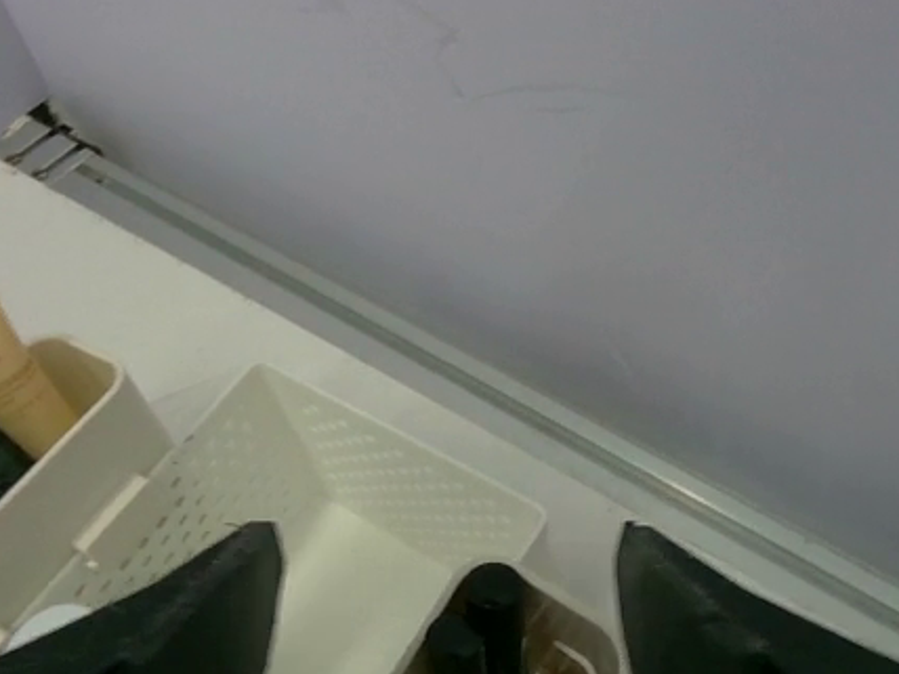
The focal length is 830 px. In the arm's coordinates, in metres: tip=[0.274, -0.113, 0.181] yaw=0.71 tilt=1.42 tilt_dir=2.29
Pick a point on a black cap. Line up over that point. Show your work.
Black cap: pixel (454, 645)
Spot straight below the gripper: (461, 623)
Error right in the image ≈ -0.001 m
Error up in the image ≈ -0.006 m
Image right, in the arm's axes = (cos(yaw), sin(yaw)) = (cos(0.71), sin(0.71)) = (0.758, 0.652)
Image up, in the arm's axes = (-sin(yaw), cos(yaw)) = (-0.652, 0.758)
Move = error right × image right + error up × image up = -0.001 × (0.758, 0.652) + (-0.006) × (-0.652, 0.758) = (0.003, -0.005) m
Target = tip + move = (0.274, -0.113) + (0.003, -0.005) = (0.277, -0.118) m
Distance to move = √(0.003² + (-0.005)²) = 0.006 m
Lined up before moving (within 0.02 m)? 0.006 < 0.02, so yes
